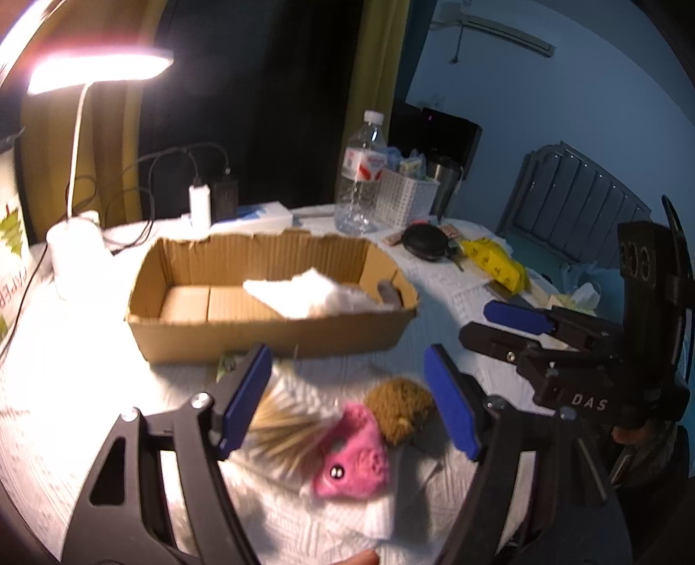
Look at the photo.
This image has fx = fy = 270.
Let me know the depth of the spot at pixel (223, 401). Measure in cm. About 7.3 cm from the camera.
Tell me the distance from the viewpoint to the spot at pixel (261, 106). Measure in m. About 0.700 m.
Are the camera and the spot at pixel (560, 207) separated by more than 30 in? yes
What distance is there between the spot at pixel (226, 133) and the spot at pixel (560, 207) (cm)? About 222.3 cm.
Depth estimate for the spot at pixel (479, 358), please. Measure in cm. I'd estimate 28.9 cm.
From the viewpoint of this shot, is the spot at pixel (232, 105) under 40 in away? yes
